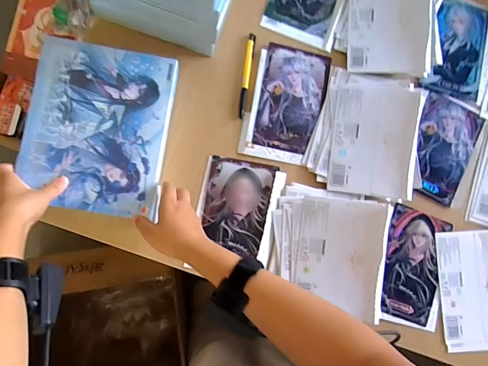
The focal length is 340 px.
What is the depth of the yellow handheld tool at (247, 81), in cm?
54.7
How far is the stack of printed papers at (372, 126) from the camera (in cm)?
53.4
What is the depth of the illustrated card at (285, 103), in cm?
55.1
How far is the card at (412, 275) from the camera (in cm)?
54.3
